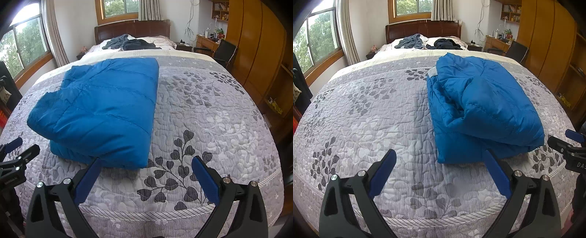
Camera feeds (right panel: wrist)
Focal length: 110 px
Along the camera's viewing axis, point <388, 208> is 11.3 cm out.
The folded blue jacket at pixel <485, 109> lies at a distance from point <430, 154> of about 12.0 cm.
In camera coordinates, point <418, 47> has a depth of 168.6 cm.
Looking through the camera, the folded blue jacket at pixel <485, 109> is about 9.1 cm away.
Point <418, 47> and point <455, 116> sit about 208.2 cm from each other.
